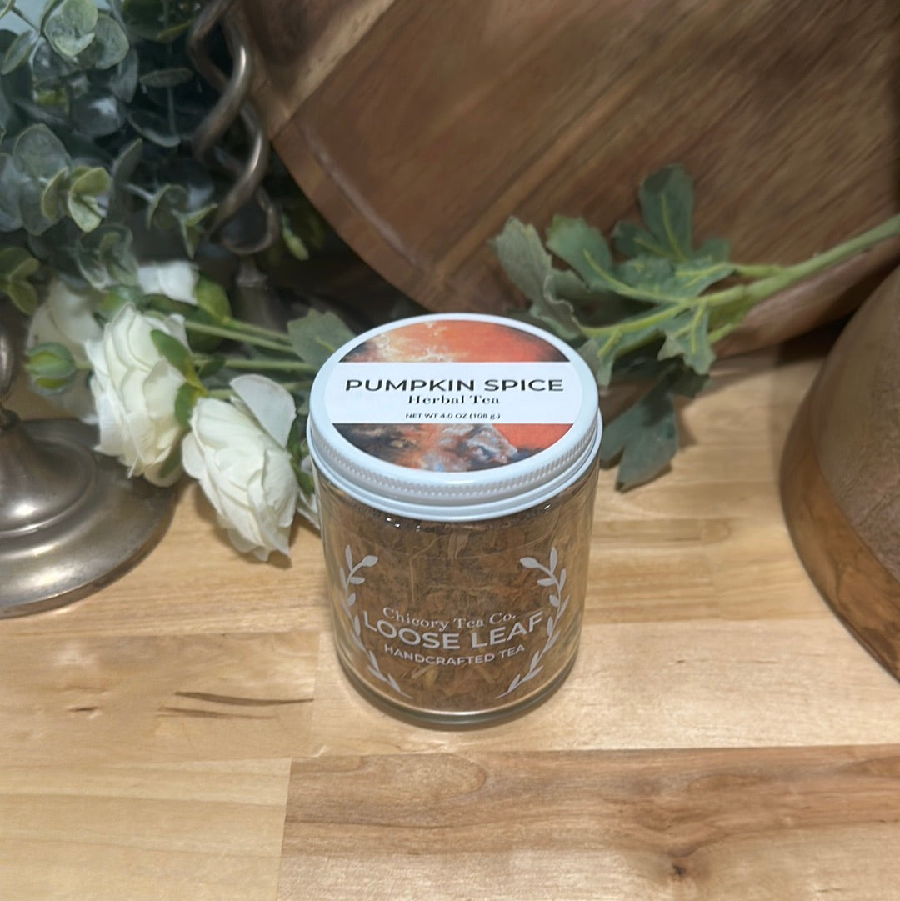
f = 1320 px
What length does the white rose located at (137, 392) have?
=> 0.054 meters
Can I get the width of the glass jar located at (455, 512)?
=> 0.071 meters
Before I do anything, I need to know how wide the screw-top lid located at (453, 416) is.
=> 0.075 meters
In this picture, how far from the camera is the screw-top lid located at (453, 416)?
=> 0.342 meters
